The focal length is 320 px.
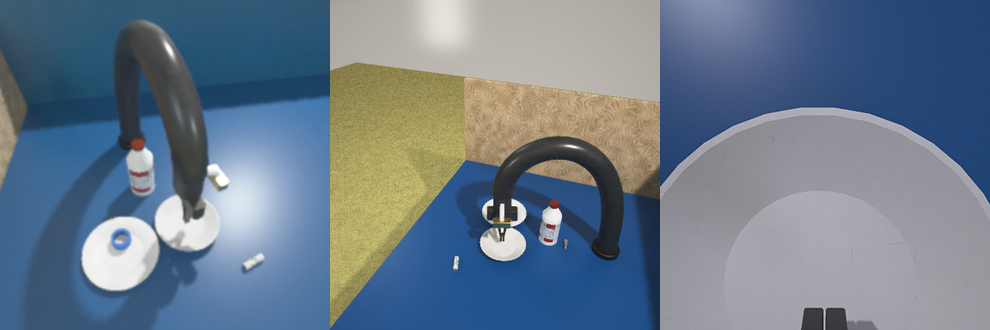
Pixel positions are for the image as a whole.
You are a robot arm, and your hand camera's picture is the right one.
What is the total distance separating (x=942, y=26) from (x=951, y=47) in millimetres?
11

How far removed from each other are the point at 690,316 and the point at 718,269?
2.2cm

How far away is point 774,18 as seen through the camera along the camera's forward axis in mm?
151

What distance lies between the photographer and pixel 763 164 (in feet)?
0.45

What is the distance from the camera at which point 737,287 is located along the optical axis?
0.486 feet

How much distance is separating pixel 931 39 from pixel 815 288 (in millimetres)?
124

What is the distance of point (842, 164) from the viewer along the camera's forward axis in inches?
5.45

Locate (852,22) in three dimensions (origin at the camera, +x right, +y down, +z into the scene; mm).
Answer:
(13, -65, 149)

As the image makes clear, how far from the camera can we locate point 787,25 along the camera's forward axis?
0.493ft

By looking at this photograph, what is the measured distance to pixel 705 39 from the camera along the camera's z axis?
0.15m

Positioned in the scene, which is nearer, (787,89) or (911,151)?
(911,151)

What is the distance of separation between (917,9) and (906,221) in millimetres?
96

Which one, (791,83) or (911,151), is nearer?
(911,151)

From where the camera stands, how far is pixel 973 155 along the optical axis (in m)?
0.15

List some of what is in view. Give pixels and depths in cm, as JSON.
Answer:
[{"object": "plate", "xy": [820, 239], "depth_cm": 14.6}]

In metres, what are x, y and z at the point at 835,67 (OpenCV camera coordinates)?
(0.005, -0.045, 0.149)

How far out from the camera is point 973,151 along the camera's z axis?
0.480ft
